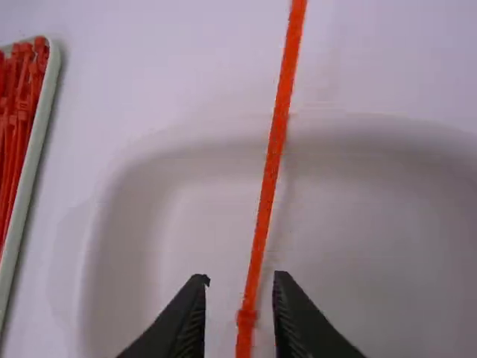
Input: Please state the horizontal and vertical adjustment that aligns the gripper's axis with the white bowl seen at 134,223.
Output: 2.5 inches to the left, 1.0 inches down
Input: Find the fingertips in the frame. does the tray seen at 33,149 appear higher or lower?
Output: higher
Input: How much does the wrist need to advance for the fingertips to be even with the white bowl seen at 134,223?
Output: about 3.0 inches
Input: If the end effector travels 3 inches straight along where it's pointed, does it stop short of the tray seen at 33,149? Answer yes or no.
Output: yes
